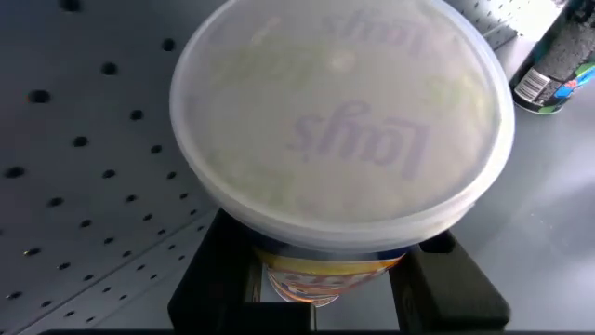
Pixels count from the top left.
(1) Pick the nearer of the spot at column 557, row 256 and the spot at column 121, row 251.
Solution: the spot at column 121, row 251
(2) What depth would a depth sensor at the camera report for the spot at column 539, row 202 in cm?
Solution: 29.4 centimeters
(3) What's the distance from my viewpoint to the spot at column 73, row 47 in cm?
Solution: 12.3 centimeters
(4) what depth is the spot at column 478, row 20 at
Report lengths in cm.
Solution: 33.2 centimeters
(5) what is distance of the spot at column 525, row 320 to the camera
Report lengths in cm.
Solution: 23.1 centimeters
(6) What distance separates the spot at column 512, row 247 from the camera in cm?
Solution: 26.6 centimeters
